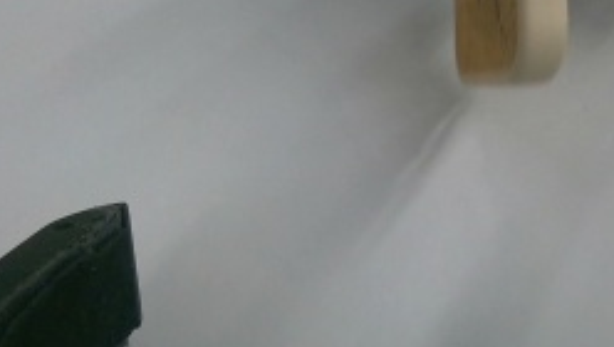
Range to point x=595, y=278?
From the lens, point x=595, y=278 is about 16.6 centimetres away.
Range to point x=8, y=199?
From the lens, point x=8, y=199 is about 19.2 centimetres away.
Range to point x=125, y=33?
From the lens, point x=125, y=33 is about 24.2 centimetres away.
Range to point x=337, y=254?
From the lens, point x=337, y=254 is about 17.5 centimetres away.
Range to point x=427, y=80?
From the lens, point x=427, y=80 is about 22.1 centimetres away.
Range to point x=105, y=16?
From the lens, point x=105, y=16 is about 25.0 centimetres away.
